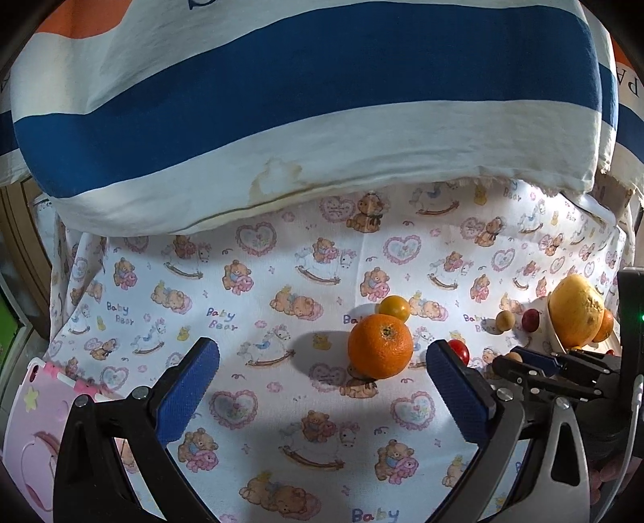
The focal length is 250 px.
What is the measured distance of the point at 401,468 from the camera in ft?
0.386

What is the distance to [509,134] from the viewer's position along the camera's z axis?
0.088 metres

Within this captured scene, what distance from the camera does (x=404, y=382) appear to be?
6.85 inches

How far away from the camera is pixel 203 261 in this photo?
21.5 centimetres

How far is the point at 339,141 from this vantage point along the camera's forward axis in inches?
4.46

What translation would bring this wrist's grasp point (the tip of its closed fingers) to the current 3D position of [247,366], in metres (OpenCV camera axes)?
(-0.058, 0.043, 0.050)

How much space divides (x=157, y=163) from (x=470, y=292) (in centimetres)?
30.9

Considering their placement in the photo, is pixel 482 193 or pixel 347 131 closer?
pixel 347 131

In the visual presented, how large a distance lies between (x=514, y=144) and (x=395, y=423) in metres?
0.193

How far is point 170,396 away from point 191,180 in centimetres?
10.8

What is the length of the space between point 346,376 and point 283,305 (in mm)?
91

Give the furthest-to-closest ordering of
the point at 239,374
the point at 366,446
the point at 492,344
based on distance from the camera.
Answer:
the point at 492,344
the point at 239,374
the point at 366,446

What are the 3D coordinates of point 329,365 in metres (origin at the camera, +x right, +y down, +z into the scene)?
(0.007, 0.077, 0.187)

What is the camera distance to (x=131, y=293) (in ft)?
0.685

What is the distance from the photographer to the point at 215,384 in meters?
0.163

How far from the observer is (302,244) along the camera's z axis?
8.52 inches

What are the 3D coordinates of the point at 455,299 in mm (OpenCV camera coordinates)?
(149, 35, 243)

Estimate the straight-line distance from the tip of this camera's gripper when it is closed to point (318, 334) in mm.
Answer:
84

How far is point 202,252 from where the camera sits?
0.211 m

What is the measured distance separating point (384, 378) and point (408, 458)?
0.212 ft

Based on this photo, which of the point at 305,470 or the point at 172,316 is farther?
the point at 172,316

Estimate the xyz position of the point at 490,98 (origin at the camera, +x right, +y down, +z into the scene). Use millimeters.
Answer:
(92, -92, 86)

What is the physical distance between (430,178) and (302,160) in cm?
7.1

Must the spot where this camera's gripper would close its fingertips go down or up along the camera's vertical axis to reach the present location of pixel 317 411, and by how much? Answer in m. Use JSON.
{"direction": "down", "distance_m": 0.066}

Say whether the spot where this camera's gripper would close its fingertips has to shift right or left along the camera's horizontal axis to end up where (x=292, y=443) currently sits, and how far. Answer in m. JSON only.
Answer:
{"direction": "left", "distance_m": 0.019}

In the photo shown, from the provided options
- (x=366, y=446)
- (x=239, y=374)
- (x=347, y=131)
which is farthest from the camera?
(x=239, y=374)
